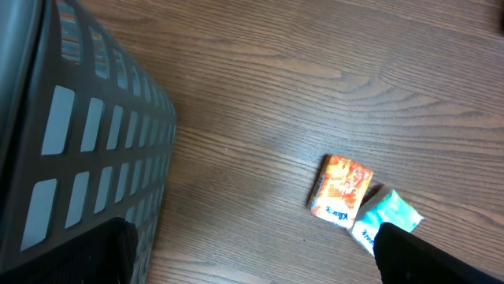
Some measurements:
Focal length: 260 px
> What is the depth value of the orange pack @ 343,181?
30.3 cm
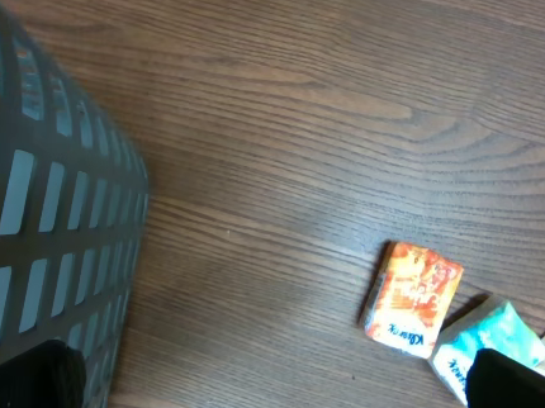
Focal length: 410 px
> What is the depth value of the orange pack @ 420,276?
30.5 cm
